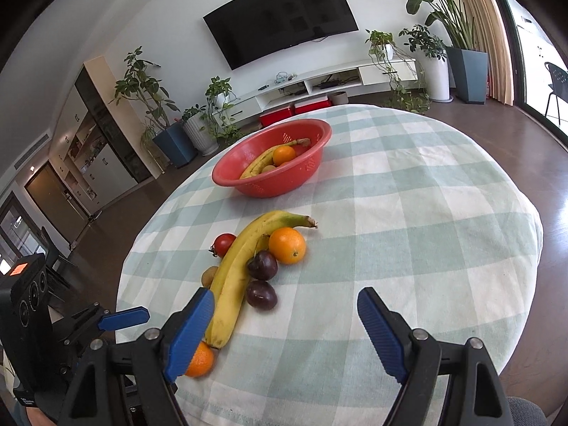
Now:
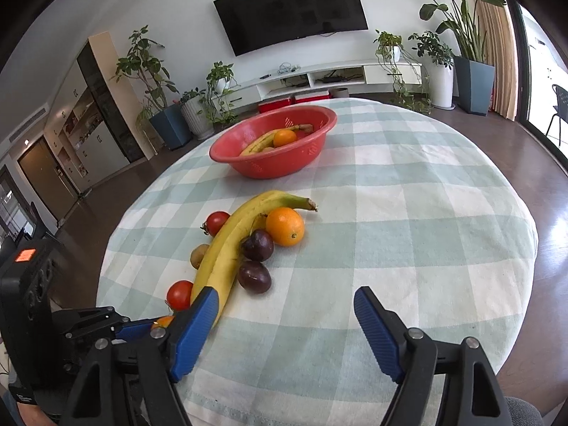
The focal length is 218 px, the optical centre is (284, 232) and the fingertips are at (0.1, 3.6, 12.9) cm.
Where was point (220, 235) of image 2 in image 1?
[227, 257]
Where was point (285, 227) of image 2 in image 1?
[287, 247]
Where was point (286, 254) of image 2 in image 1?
[290, 271]
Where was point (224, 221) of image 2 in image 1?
[231, 243]
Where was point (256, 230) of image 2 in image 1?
[260, 252]
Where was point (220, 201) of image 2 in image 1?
[226, 222]
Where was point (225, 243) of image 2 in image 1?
[232, 265]
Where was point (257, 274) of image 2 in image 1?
[263, 293]
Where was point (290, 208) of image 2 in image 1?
[291, 227]
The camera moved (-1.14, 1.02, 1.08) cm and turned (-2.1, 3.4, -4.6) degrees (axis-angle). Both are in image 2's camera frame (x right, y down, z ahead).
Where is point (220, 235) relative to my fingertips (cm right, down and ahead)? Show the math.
In image 1: (227, 257)
Lens distortion: small
With the camera's turn undone = (227, 257) rotated by (2.1, -3.4, 4.6) degrees = (212, 244)
Shift in y = 244 − 235 = 9 px, too small to triangulate
Estimated depth ≈ 20.1 cm
Right of the camera ≈ -6.1 cm
Down from the camera ≈ 0.3 cm
Offset = (right, down, depth) − fingertips = (-6.1, 0.3, 20.1) − (0.1, 3.6, 12.9) = (-6.2, -3.3, 7.2) cm
Would the fingertips close on that exact spot? no
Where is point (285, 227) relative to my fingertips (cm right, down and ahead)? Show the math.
In image 1: (287, 247)
Lens distortion: small
With the camera's turn undone = (287, 247) rotated by (2.1, -3.4, 4.6) degrees = (273, 239)
Shift in x = 273 − 285 = -12 px
Pixels from centre = 273 − 284 = -11 px
Depth = (focal length × move right − pixels from centre × move ahead) / shift = (218 × (-1.14) − (-11) × 1.08) / (-12) = (-248.52 − (-11.88)) / (-12) = -236.64 / (-12) = 19.7 cm
Right of the camera = (x − centre x) × depth / focal length = (285 − 284) × 19.7 / 218 = 0.1 cm
Down from the camera = (y − centre y) × depth / focal length = (227 − 232) × 19.7 / 218 = -0.5 cm
Offset = (right, down, depth) − fingertips = (0.1, -0.5, 19.7) − (0.1, 3.6, 12.9) = (0.0, -4.1, 6.8) cm
Would the fingertips close on that exact spot? no
